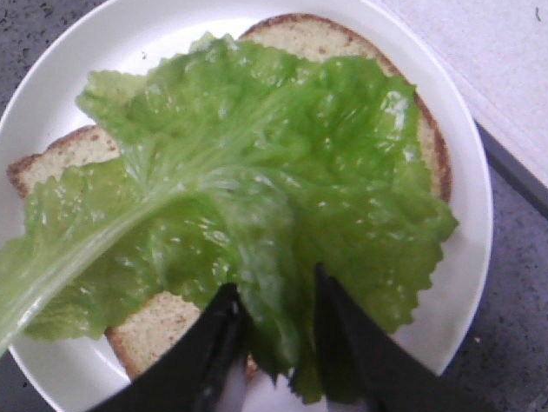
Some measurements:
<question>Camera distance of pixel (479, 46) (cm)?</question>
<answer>Roughly 17.7 cm</answer>
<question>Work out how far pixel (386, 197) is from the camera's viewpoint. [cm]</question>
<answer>Roughly 13.1 cm</answer>
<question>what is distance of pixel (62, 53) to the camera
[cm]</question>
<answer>Roughly 16.8 cm</answer>
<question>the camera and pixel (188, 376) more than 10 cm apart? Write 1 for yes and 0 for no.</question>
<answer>0</answer>
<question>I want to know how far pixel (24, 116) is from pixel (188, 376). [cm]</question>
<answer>Roughly 14.2 cm</answer>
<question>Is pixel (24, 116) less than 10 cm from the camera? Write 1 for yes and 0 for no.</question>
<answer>0</answer>
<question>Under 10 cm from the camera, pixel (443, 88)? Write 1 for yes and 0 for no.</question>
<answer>0</answer>
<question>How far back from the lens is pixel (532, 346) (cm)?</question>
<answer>Roughly 16.7 cm</answer>
